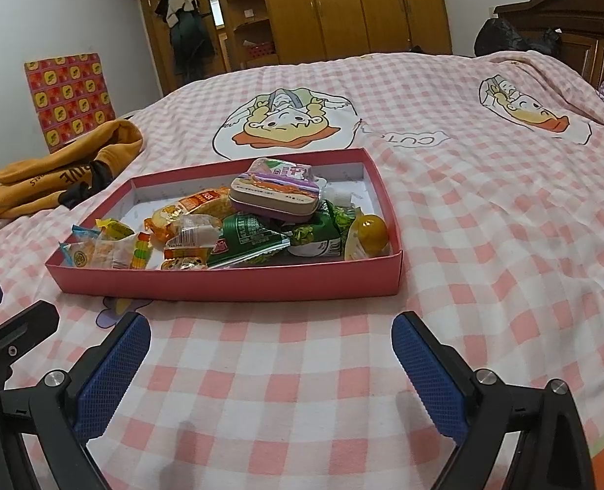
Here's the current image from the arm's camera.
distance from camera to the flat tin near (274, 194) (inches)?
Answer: 7.6 inches.
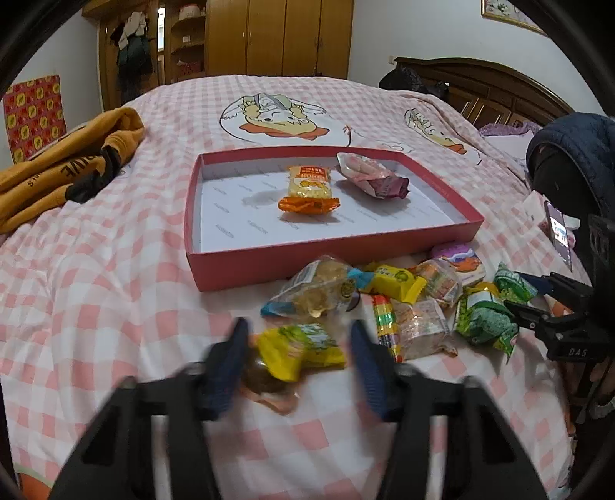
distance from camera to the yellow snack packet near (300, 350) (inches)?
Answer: 4.1 inches.
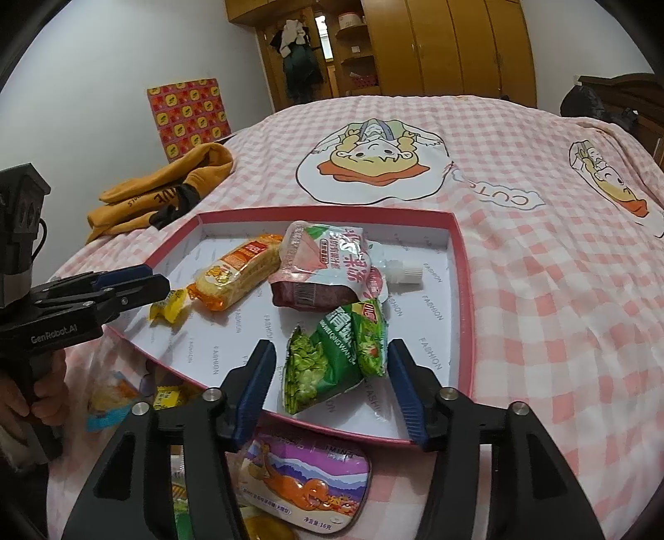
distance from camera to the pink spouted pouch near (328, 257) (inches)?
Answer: 6.5 inches.
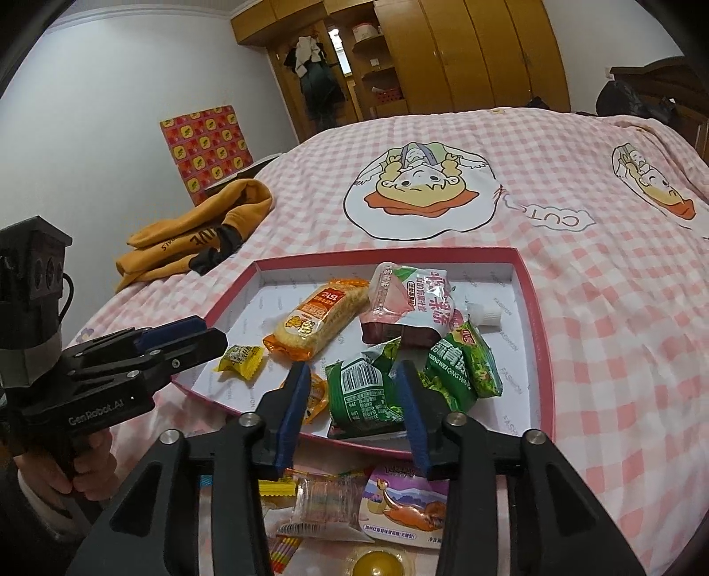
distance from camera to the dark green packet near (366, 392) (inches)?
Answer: 5.4 inches.
